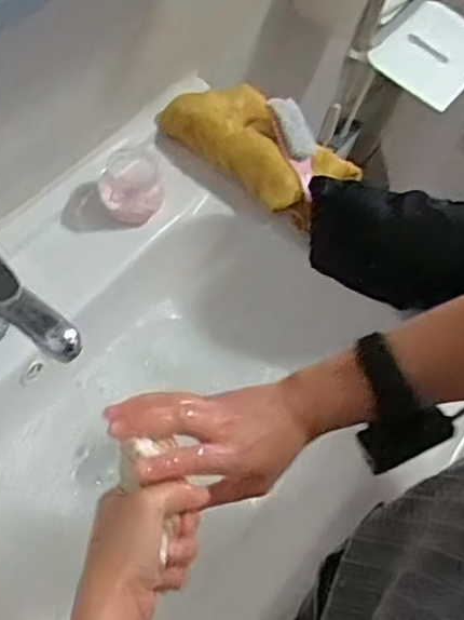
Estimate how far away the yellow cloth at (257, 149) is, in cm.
72.8
